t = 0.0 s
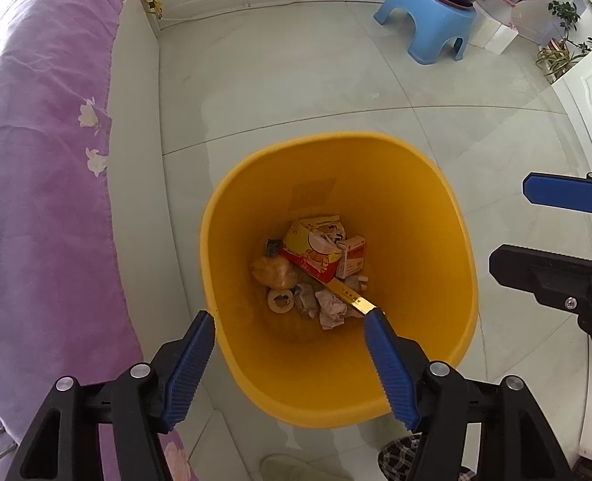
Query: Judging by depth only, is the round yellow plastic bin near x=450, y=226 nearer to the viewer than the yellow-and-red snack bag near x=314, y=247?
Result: Yes.
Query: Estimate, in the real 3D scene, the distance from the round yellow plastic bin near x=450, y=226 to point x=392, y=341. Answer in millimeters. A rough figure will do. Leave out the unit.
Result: 168
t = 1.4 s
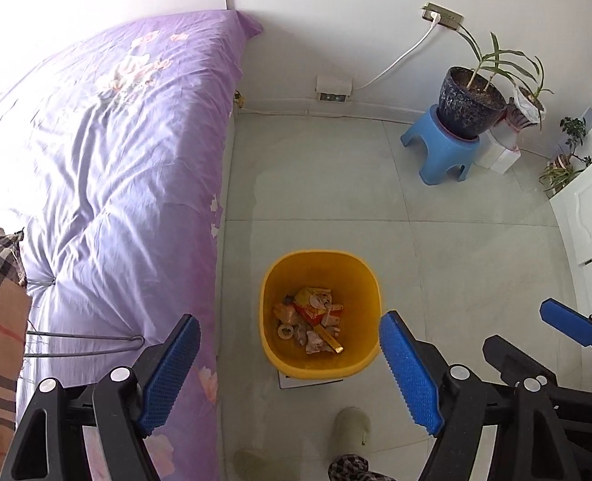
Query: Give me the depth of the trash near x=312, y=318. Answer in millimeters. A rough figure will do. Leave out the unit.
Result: 618
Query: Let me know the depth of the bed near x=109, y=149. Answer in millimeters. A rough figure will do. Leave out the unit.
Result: 437
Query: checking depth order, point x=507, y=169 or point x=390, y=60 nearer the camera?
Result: point x=390, y=60
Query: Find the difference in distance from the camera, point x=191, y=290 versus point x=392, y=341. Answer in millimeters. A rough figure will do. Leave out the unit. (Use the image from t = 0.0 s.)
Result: 452
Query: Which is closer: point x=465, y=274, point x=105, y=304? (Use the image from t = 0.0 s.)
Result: point x=105, y=304
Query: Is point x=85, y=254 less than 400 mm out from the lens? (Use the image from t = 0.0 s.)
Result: Yes.
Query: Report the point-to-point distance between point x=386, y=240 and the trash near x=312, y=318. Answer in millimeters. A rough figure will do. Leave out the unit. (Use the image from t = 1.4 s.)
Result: 446
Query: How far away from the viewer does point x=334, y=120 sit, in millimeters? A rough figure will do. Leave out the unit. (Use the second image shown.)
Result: 1136
